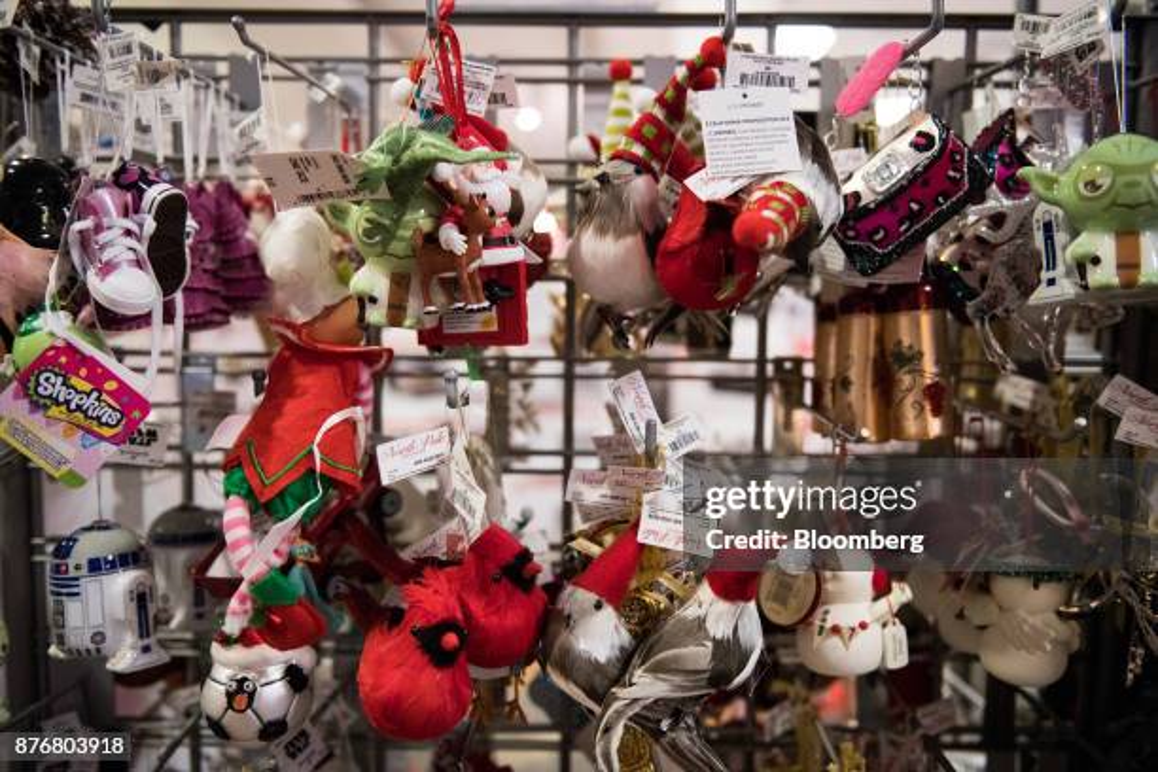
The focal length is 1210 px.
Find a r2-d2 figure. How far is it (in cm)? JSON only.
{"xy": [103, 598], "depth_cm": 65.3}
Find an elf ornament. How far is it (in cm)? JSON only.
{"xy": [296, 436], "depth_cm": 58.9}
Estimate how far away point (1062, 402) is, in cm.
72.6
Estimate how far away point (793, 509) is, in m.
0.591
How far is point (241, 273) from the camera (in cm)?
73.1
